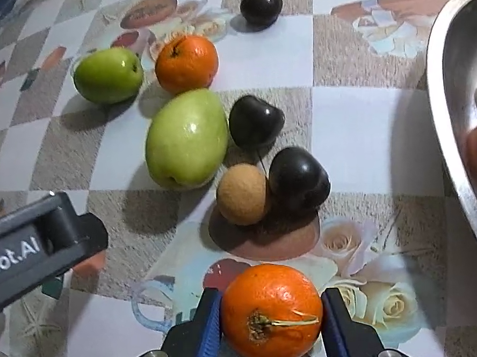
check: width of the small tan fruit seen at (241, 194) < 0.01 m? no
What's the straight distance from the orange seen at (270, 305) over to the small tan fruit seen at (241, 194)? 0.054 m
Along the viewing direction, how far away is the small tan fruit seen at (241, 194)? 0.140 m
